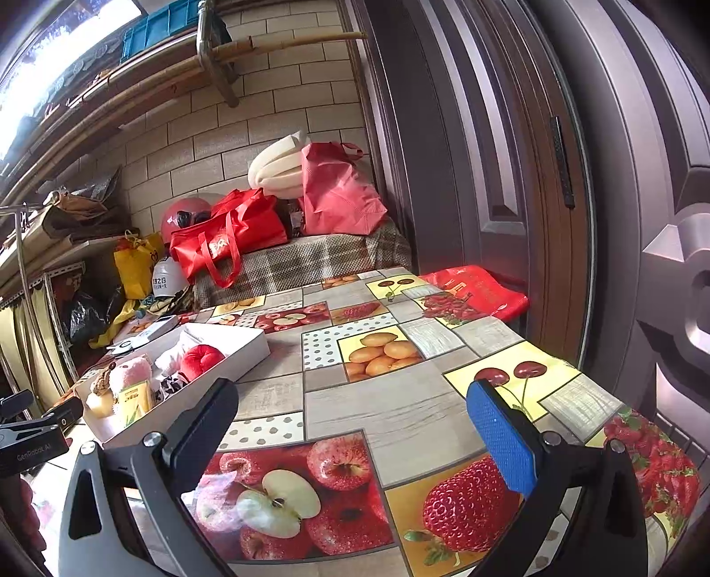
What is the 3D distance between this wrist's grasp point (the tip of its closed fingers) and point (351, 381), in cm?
19.9

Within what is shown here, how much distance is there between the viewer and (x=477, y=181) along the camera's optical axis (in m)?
0.713

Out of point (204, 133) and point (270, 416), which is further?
point (204, 133)

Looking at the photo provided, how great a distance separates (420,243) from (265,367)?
0.670 meters

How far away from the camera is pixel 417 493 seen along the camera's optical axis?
157 millimetres

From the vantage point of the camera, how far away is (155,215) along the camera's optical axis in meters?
1.024

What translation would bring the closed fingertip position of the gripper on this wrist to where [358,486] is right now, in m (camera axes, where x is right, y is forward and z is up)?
(0.004, 0.044, -0.104)

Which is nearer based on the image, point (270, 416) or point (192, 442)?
point (192, 442)

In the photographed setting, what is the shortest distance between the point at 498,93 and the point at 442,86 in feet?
0.999

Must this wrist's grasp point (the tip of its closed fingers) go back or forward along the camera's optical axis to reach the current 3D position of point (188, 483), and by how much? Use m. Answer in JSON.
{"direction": "back", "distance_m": 0.069}

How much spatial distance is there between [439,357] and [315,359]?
172 millimetres

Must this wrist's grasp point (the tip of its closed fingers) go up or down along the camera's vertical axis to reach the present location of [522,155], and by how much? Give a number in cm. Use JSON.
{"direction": "up", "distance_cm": 37.9}

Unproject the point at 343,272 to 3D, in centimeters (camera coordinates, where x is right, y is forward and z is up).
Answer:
(-2.6, 85.7, 9.0)

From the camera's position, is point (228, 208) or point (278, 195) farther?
point (278, 195)

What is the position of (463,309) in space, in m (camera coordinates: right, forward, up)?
(0.186, 0.432, -0.015)

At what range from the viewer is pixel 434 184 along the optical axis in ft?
2.706

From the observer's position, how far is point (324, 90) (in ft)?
3.295

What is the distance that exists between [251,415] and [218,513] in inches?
5.25

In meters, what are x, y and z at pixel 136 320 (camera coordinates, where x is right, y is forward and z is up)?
(-0.848, 0.831, -0.076)

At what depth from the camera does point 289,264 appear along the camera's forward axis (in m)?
0.859

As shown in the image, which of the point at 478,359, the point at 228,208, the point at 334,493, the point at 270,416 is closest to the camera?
the point at 334,493

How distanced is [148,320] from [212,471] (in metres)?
0.884

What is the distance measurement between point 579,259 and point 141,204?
159.4 cm

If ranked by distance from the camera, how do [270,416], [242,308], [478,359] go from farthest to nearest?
[242,308]
[478,359]
[270,416]

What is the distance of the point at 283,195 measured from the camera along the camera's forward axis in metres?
0.929

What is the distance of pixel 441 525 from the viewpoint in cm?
12.7

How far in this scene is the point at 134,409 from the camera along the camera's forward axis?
228 millimetres
